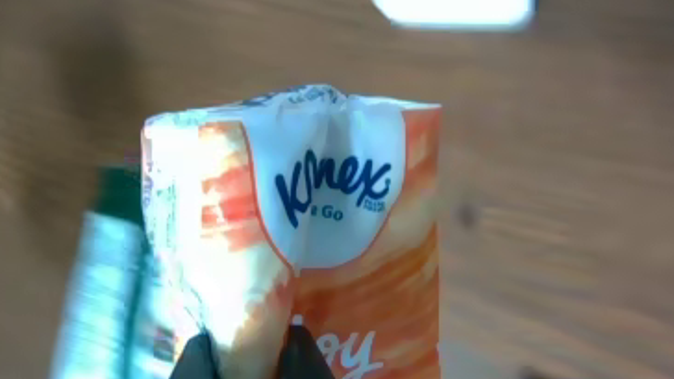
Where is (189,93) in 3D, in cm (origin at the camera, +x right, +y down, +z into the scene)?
(-11.1, -7.3, 44.1)

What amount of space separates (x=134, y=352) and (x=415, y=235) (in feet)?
1.148

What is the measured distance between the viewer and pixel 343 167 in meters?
0.097

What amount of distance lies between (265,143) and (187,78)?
381 millimetres

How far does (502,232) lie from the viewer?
0.370m

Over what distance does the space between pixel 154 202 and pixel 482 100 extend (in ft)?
1.019

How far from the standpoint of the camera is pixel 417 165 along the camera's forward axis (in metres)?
0.105

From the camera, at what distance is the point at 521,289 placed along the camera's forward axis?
0.363 metres

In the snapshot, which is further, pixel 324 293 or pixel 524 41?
pixel 524 41

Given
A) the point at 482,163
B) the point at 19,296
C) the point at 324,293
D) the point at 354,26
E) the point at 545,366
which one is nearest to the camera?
the point at 324,293

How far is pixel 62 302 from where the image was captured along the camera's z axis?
44.5 centimetres

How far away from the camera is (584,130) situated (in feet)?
1.201

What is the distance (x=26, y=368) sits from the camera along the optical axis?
1.463 feet

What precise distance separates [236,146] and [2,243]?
1.549 ft

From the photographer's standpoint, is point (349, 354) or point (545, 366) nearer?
point (349, 354)

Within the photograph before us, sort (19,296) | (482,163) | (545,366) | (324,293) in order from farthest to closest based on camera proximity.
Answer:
(19,296), (482,163), (545,366), (324,293)

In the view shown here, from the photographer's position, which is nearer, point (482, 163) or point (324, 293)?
point (324, 293)

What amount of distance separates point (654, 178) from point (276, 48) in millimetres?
243

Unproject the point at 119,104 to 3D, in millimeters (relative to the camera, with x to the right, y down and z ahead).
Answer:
(-174, -68, 458)

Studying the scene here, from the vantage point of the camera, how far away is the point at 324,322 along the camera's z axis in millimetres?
101

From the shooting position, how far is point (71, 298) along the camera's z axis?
443mm

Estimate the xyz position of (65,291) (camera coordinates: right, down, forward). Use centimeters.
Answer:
(-21.1, 8.0, 44.5)

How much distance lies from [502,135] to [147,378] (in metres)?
0.278
